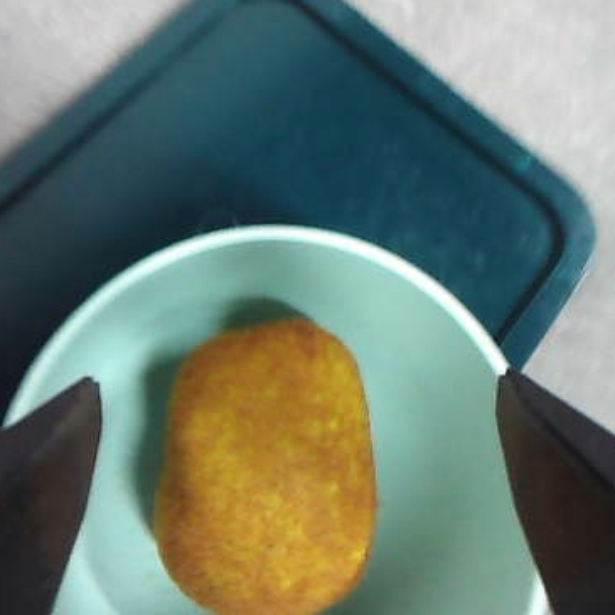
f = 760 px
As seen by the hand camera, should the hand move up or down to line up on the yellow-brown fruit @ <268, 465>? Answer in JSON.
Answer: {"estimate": "down"}
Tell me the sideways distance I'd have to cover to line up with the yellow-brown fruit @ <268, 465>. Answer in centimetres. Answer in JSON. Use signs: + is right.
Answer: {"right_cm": -0.9}
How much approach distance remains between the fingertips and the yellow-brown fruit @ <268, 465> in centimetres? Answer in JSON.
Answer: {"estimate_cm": 4.6}
